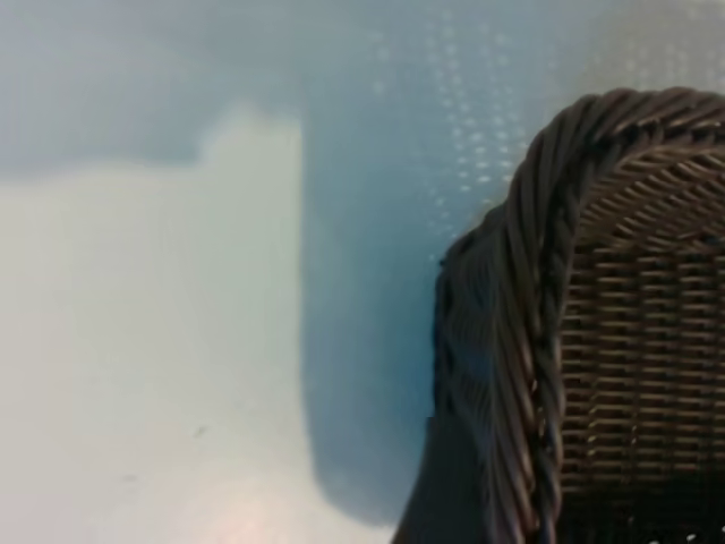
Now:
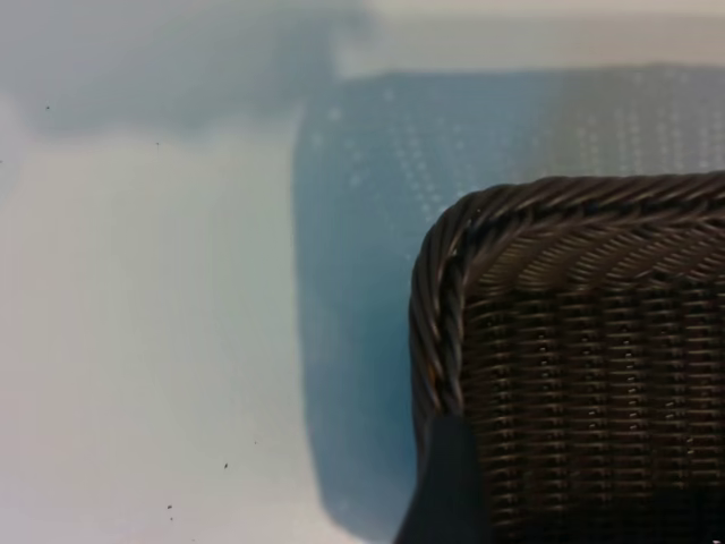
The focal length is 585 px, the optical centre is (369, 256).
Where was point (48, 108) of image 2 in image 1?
out of view
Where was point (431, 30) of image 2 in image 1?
out of view
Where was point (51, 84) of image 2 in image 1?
out of view
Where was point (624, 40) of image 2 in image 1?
out of view
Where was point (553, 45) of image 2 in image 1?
out of view
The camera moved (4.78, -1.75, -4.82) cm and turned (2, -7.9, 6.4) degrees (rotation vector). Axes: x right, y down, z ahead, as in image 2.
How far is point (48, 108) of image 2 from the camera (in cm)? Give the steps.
In image 1: out of view, so can't triangulate
Estimated depth ≈ 17.2 cm
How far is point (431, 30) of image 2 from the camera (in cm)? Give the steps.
In image 1: out of view, so can't triangulate
Estimated depth ≈ 20.6 cm
